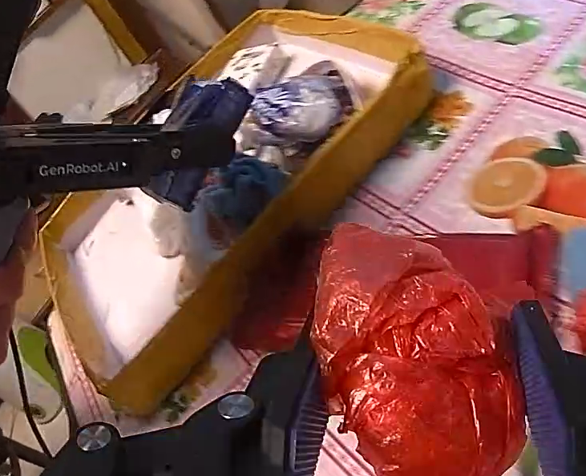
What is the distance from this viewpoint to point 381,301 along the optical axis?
0.330ft

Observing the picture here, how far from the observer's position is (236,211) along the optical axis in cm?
31.7

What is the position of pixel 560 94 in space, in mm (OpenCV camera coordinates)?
(176, -95, 283)

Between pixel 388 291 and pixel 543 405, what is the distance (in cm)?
3.9

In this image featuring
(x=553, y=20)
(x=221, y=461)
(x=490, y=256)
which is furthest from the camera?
(x=553, y=20)

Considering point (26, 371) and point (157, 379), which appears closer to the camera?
point (157, 379)

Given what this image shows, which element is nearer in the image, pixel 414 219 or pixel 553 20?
pixel 414 219

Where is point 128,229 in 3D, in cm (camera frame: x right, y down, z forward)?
(-15.0, -0.5, 43.1)

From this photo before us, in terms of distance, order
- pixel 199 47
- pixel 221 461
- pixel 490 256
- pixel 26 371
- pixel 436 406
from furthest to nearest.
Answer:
pixel 199 47, pixel 26 371, pixel 490 256, pixel 436 406, pixel 221 461

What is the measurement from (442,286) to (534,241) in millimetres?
154

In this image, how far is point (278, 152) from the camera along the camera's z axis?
13.24 inches

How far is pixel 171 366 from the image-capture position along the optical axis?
0.967ft

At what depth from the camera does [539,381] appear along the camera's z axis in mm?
82

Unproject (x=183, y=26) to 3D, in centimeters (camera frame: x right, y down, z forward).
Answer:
(-53.8, -92.4, 207.1)

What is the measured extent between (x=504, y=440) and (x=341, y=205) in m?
0.246

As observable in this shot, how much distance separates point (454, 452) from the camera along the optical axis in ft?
0.288

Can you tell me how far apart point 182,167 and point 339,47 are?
0.236 meters

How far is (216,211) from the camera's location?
12.96 inches

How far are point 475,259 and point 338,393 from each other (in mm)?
151

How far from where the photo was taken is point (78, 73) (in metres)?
1.918

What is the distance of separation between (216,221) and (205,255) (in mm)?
24

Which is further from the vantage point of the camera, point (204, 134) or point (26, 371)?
point (26, 371)

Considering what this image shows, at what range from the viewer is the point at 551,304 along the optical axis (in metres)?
0.208
